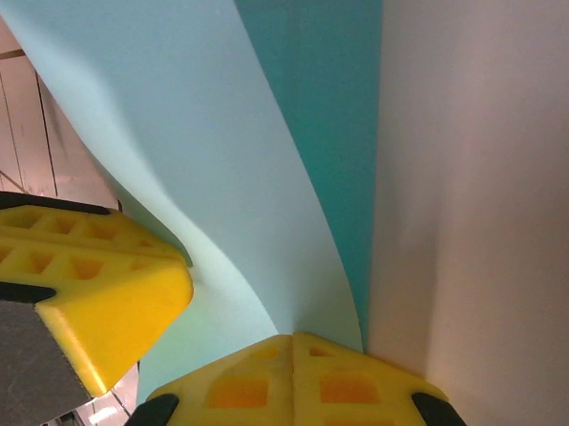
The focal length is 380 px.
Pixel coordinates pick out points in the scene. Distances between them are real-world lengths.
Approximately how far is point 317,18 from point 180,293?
85mm

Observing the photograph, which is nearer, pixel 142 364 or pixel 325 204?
pixel 325 204

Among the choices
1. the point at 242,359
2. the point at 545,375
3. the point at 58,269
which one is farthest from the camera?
the point at 58,269

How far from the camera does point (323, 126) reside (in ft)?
0.23

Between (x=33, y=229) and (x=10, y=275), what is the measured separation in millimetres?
23

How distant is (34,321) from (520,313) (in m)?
0.10

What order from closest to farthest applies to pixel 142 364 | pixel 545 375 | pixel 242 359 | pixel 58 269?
pixel 545 375 < pixel 242 359 < pixel 58 269 < pixel 142 364

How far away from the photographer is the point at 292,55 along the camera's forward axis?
0.232 ft

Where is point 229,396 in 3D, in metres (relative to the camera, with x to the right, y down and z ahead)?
(-0.010, 0.035, 0.071)

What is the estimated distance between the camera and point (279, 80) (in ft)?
0.24

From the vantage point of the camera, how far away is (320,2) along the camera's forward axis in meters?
0.06

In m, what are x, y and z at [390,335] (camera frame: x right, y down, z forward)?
(0.021, 0.024, 0.073)

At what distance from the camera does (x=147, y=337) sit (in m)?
0.11

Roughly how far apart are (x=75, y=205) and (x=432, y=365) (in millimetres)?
120

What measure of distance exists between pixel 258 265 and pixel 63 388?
6.2cm

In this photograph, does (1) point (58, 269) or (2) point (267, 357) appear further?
(1) point (58, 269)

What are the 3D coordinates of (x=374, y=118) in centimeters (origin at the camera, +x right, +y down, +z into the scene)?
(1.6, -1.6, 6.5)

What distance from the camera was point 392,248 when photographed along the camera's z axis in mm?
69

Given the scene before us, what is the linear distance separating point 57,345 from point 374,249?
0.08 m

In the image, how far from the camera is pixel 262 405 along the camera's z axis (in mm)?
68

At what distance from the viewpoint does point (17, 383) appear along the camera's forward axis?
0.10m

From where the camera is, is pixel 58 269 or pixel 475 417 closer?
pixel 475 417

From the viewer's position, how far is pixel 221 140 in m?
0.10
